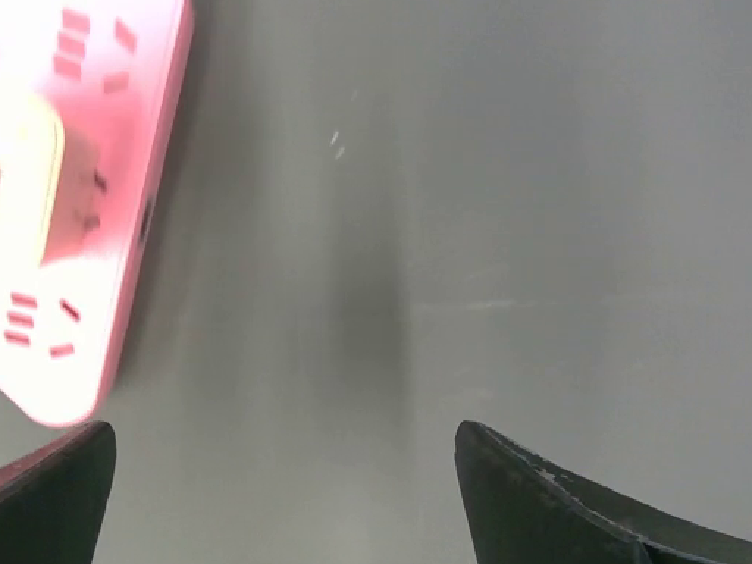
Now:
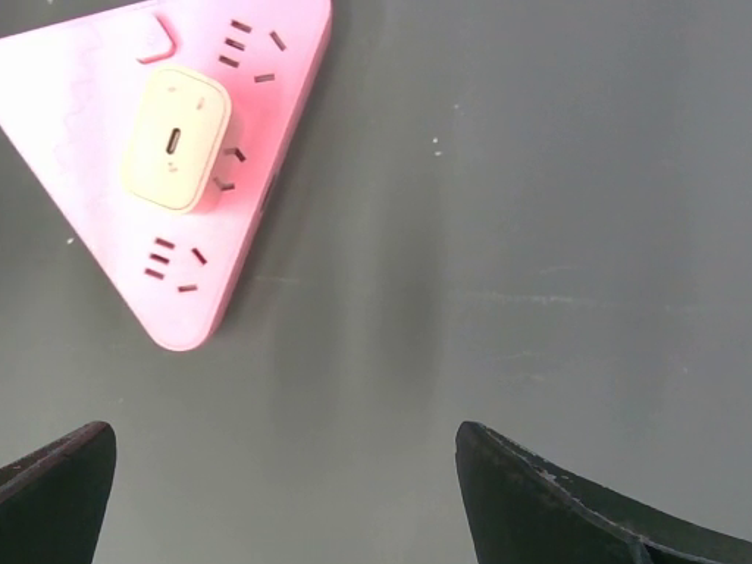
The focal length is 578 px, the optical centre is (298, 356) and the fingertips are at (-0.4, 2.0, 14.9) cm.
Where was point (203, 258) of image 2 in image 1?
[75, 311]
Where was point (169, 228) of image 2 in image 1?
[27, 281]
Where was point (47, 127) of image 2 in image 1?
out of view
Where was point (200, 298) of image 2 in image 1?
[80, 359]
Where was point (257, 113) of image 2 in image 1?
[114, 132]
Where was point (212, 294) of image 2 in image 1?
[94, 352]
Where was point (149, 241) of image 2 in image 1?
[4, 300]
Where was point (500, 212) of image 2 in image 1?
[419, 212]
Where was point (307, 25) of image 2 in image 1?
[159, 19]
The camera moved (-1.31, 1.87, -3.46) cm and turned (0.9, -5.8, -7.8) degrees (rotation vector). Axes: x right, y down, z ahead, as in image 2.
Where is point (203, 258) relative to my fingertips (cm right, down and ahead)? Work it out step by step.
Match in image 1: (75, 311)
Lens distortion: small
Corrected for the turn = (75, 311) rotated by (-0.9, 5.8, 7.8) degrees = (147, 296)
Disparity in x = 147 - 203 = -56 px
Pixels from centre = 147 - 298 = -151 px
Depth = (focal length × move right - pixels from centre × move ahead) / disparity = (578 × (-1.31) - (-151) × (-3.46)) / (-56) = (-757.18 - 522.46) / (-56) = -1279.64 / (-56) = 22.9 cm
Right of the camera = (x - centre x) × depth / focal length = (203 - 298) × 22.9 / 578 = -3.8 cm
Down from the camera = (y - centre y) × depth / focal length = (258 - 356) × 22.9 / 578 = -3.9 cm
Offset = (right, down, depth) - fingertips = (-3.8, -3.9, 22.9) - (-0.4, 2.0, 14.9) = (-3.4, -5.9, 8.0) cm
Between the fingers? no
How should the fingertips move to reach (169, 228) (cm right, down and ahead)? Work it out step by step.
Match in image 1: (27, 281)
Lens distortion: small
Corrected for the turn = (27, 281) rotated by (-0.9, 5.8, 7.8) degrees = (107, 262)
Disparity in x = 107 - 169 = -62 px
Pixels from centre = 107 - 298 = -191 px
Depth = (focal length × move right - pixels from centre × move ahead) / disparity = (578 × (-1.31) - (-191) × (-3.46)) / (-62) = (-757.18 - 660.86) / (-62) = -1418.04 / (-62) = 22.9 cm
Right of the camera = (x - centre x) × depth / focal length = (169 - 298) × 22.9 / 578 = -5.1 cm
Down from the camera = (y - centre y) × depth / focal length = (228 - 356) × 22.9 / 578 = -5.1 cm
Offset = (right, down, depth) - fingertips = (-5.1, -5.1, 22.9) - (-0.4, 2.0, 14.9) = (-4.7, -7.1, 8.0) cm
Between the fingers? no
